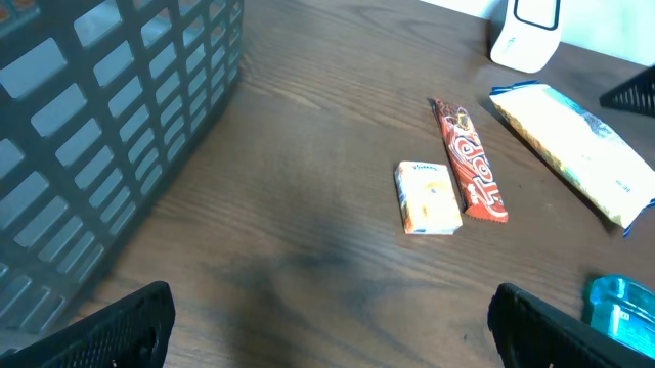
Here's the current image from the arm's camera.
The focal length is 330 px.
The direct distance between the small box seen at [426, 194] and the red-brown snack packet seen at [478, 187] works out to 6.8 cm.
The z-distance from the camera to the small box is 33.4 cm.
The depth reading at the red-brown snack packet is 35.8 cm.
